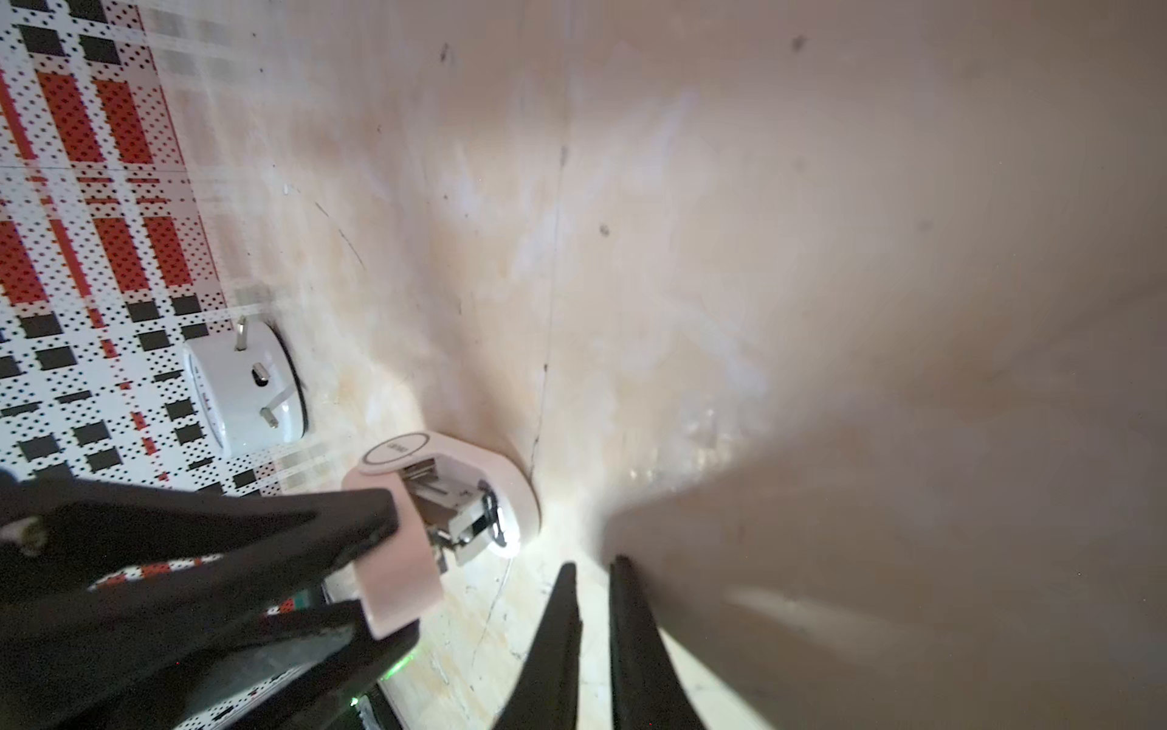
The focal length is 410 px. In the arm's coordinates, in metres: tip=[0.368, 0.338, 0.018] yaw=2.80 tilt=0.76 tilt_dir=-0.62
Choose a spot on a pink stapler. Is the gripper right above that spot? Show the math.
Pink stapler: at (505, 481)
Spot straight below the gripper: (608, 571)
Offset right in the picture ≈ -0.032 m
Offset up in the picture ≈ 0.013 m
Picture right, in the arm's axes = (cos(yaw), sin(yaw)) = (cos(2.80), sin(2.80)) = (-0.942, 0.335)
Picture up, in the arm's axes = (-sin(yaw), cos(yaw)) = (-0.335, -0.942)
Move = offset right * picture right + offset up * picture up = -0.032 * (-0.942, 0.335) + 0.013 * (-0.335, -0.942) = (0.026, -0.023) m
New position = tip + move = (0.368, 0.338) + (0.026, -0.023) = (0.394, 0.315) m
Distance to move = sqrt(0.026^2 + (-0.023)^2) = 0.035 m
Lined up (within 0.02 m)? 0.035 >= 0.02, so no
